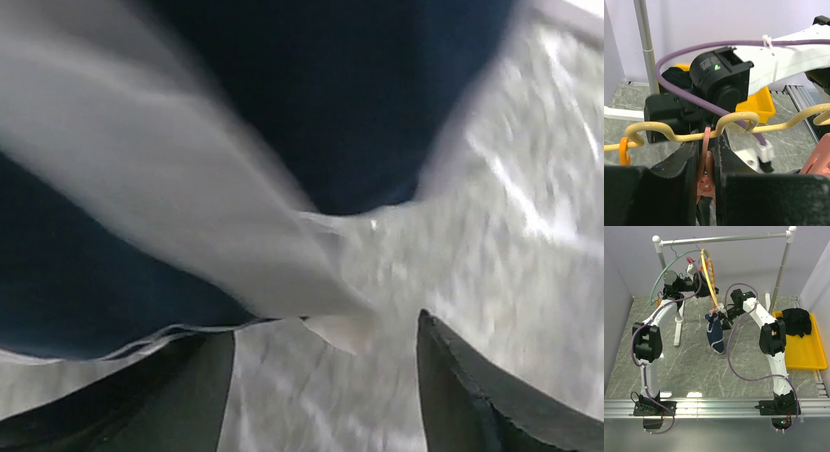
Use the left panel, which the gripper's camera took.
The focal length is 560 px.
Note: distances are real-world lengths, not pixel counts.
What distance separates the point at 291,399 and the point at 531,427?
18.6cm

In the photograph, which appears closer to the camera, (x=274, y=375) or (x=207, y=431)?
(x=207, y=431)

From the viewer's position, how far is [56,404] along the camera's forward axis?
0.289 feet

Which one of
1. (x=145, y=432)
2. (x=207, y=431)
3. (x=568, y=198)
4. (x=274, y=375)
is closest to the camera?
(x=145, y=432)

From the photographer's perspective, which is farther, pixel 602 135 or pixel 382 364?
pixel 602 135

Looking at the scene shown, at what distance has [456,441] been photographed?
9.2 centimetres

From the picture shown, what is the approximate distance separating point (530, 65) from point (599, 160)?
0.209 feet

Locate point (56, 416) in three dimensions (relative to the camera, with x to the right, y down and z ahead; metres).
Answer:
(-0.036, 0.028, 0.082)

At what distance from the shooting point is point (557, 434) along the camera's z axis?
69 millimetres

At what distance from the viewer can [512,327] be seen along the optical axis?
0.260m

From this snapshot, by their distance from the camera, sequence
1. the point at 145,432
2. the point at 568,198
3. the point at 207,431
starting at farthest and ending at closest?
the point at 568,198, the point at 207,431, the point at 145,432

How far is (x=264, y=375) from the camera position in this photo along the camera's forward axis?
0.249 metres

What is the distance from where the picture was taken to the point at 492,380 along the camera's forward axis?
0.307 feet

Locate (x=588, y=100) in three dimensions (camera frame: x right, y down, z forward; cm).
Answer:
(15.5, -6.8, 29.3)

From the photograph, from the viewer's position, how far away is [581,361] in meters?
0.258

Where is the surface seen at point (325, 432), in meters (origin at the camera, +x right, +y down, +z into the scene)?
(0.011, 0.094, 0.244)

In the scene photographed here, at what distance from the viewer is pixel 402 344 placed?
256 mm

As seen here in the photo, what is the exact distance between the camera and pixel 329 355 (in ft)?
0.831

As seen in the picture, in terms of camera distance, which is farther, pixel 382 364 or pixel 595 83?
pixel 595 83

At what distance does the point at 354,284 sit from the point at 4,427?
0.195 meters

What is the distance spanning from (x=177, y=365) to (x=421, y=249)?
18.1cm

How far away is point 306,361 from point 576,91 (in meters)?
0.205

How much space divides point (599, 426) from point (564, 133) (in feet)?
0.805
